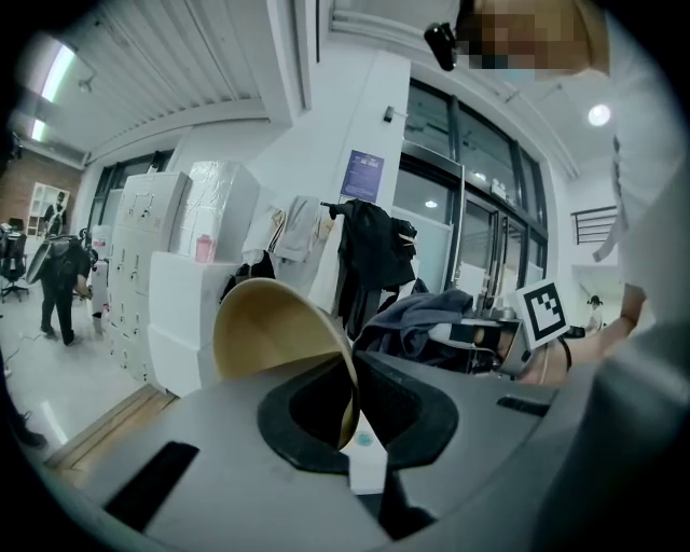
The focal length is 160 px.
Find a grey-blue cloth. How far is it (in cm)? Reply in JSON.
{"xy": [401, 328], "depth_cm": 18.2}
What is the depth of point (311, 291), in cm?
81.9
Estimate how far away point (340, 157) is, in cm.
120.5
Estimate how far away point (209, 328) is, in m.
0.781
